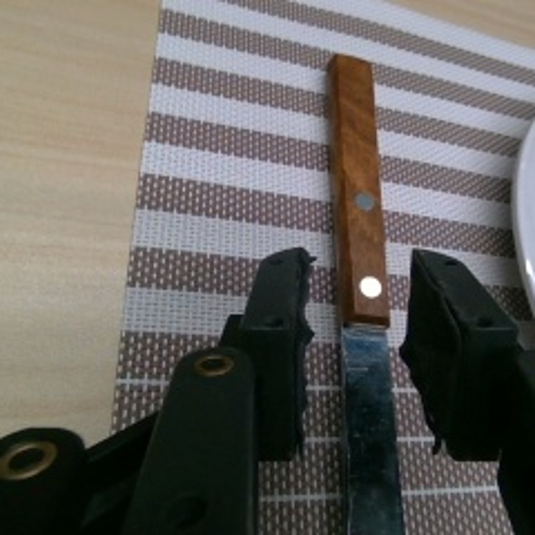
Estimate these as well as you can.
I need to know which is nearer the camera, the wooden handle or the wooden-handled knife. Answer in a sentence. Between the wooden-handled knife and the wooden handle, the nearer to the camera turns out to be the wooden-handled knife.
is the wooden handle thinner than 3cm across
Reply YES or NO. YES.
